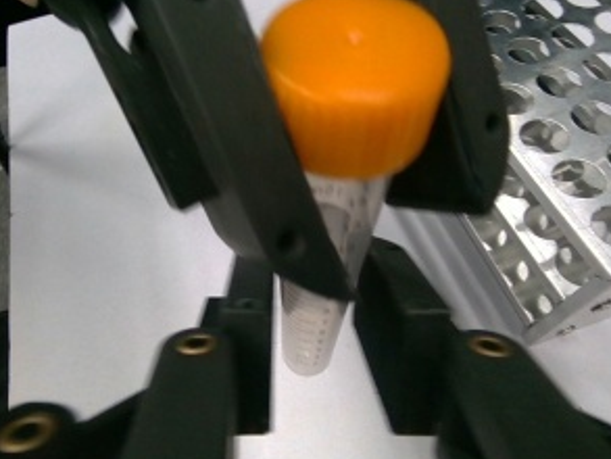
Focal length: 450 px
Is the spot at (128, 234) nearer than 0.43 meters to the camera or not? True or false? true
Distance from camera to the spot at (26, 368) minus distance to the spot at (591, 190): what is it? The additional distance from the camera to the spot at (26, 368), beyond the spot at (591, 190), is 0.043 meters.
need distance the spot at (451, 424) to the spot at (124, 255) Going straight from the spot at (451, 424) to the spot at (124, 255) covers 0.229 meters.
